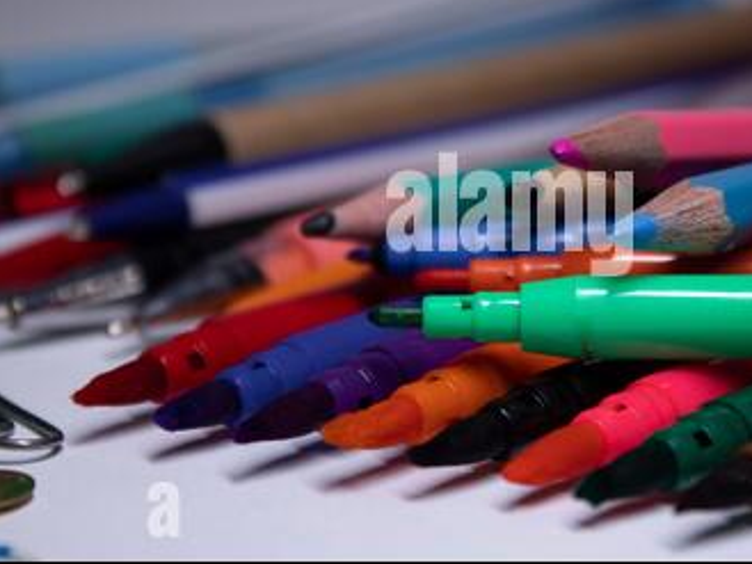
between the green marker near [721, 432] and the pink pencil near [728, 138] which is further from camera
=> the pink pencil
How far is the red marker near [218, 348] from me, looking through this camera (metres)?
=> roughly 0.340 m
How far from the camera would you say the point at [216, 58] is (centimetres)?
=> roughly 49.8 cm
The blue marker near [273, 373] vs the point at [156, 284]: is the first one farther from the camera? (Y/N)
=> N
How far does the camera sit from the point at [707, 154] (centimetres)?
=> roughly 35.2 cm
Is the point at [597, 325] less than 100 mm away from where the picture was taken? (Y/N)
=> N
